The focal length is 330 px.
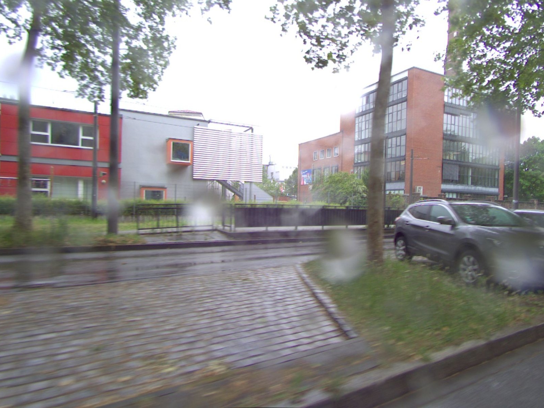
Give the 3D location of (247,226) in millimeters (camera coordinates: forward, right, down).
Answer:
(12720, -939, 820)

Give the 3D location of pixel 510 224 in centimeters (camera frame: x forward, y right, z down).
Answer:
(574, 405, 33)

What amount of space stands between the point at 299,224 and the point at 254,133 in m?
16.5

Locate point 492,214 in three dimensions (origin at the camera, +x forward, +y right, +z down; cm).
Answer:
(603, 392, 18)

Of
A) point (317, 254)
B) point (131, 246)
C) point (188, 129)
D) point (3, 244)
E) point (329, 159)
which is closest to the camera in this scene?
point (317, 254)

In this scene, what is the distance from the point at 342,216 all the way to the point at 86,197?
1412cm

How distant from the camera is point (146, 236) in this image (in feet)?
33.6

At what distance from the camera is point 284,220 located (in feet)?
47.9

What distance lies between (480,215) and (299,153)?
58042 mm

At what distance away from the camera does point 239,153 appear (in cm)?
2814

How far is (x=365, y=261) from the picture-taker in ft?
18.7

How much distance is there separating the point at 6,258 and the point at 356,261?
919cm

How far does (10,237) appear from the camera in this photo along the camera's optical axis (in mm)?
8506

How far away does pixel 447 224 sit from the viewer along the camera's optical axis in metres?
6.85

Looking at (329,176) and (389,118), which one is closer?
(389,118)

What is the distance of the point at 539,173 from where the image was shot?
2101 inches

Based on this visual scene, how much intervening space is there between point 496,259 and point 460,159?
45849mm

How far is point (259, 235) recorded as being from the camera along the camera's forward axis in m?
12.3

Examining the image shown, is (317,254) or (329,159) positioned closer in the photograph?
(317,254)

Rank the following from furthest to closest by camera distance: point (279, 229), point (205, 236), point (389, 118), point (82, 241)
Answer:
1. point (279, 229)
2. point (205, 236)
3. point (82, 241)
4. point (389, 118)

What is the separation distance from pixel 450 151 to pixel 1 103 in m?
47.2

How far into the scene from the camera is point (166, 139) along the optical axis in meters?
25.1

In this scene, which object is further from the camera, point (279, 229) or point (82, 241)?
point (279, 229)
